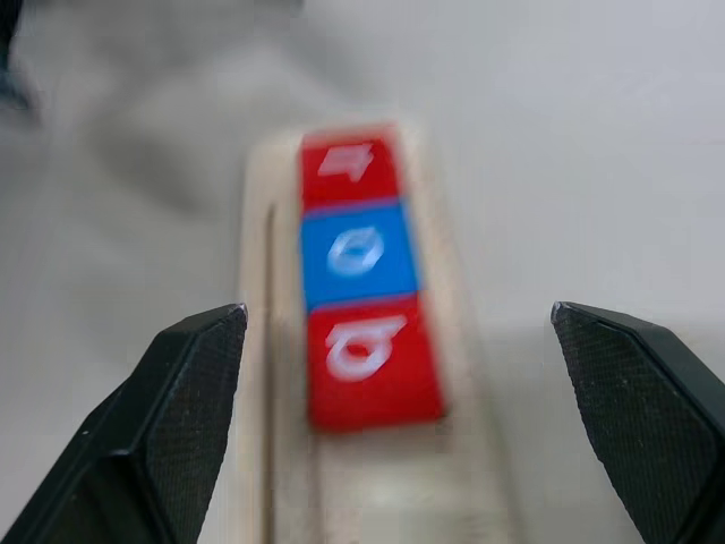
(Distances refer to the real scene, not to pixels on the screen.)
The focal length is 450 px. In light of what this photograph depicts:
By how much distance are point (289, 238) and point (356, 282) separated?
1.17 inches

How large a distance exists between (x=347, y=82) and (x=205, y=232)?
8.3cm

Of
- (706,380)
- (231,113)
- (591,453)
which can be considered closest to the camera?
(706,380)

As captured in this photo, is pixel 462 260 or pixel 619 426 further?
pixel 462 260

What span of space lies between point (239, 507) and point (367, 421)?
1.46 inches

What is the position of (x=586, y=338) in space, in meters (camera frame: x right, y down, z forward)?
(0.045, 0.013, 0.087)

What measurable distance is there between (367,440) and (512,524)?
37 mm

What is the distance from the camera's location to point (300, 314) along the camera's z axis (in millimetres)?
123

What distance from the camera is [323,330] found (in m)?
0.114

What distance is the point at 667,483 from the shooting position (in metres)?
0.065

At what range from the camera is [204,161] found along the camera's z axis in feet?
0.533

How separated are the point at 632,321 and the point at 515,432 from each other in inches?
1.65

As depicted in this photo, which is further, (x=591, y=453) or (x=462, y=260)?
(x=462, y=260)

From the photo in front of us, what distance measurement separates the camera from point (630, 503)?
0.241ft

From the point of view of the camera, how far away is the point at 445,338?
0.397ft

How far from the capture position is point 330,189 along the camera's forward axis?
138 mm

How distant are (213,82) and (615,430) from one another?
183mm

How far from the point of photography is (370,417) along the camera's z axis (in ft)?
0.336

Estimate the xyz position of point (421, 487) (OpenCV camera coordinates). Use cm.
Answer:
(1.5, 5.0, 10.2)

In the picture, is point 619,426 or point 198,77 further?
point 198,77

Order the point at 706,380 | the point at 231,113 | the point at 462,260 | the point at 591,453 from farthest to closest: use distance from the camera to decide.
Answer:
the point at 231,113 > the point at 462,260 > the point at 591,453 > the point at 706,380

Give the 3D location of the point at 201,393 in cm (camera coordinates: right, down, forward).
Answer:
(-2.6, 2.0, 7.3)

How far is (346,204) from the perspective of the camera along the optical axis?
0.440 feet
